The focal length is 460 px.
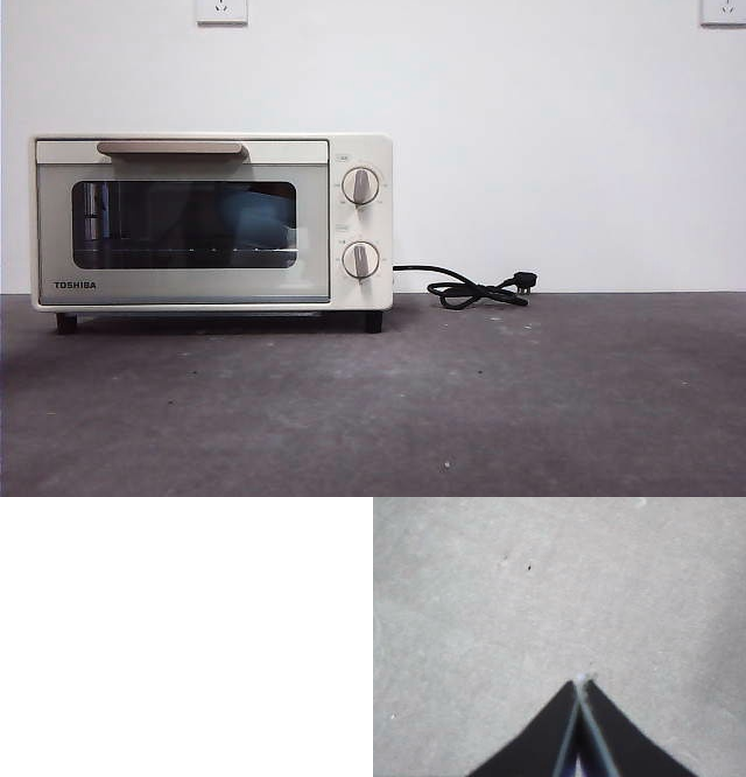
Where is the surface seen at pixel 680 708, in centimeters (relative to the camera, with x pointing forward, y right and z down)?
(39.4, 10.2, 6.0)

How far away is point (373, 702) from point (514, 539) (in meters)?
0.185

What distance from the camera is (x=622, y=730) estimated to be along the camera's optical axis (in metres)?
0.099

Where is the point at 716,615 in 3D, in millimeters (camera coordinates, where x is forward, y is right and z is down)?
(415, 142, -20)

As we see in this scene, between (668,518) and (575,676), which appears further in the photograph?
(668,518)

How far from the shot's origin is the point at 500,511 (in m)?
0.441

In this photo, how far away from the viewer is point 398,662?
40.2cm

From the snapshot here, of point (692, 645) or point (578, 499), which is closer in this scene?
point (692, 645)

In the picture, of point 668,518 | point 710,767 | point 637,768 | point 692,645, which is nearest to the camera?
point 637,768

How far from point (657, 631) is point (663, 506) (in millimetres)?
128

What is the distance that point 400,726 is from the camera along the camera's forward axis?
38.9 centimetres

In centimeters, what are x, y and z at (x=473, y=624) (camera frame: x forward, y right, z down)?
(41.2, -7.5, -1.1)

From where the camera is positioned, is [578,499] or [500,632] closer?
[500,632]

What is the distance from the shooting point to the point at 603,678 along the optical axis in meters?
0.401

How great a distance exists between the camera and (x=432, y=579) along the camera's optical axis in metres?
0.422

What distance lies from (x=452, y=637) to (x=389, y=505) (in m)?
0.145

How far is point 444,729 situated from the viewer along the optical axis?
38.8cm

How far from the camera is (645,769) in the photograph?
84mm

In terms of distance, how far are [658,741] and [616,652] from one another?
81mm

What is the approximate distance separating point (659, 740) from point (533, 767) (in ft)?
1.053

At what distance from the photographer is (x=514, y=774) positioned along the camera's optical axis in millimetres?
83

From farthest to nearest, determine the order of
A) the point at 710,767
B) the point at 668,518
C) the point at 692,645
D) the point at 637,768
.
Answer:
the point at 668,518 > the point at 692,645 > the point at 710,767 > the point at 637,768

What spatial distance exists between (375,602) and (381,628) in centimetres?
2.5
